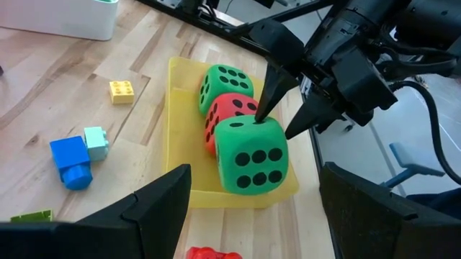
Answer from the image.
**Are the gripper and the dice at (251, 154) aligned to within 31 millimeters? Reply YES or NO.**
NO

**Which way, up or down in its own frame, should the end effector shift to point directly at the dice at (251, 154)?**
down

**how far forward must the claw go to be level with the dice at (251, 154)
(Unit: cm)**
14.7 centimeters

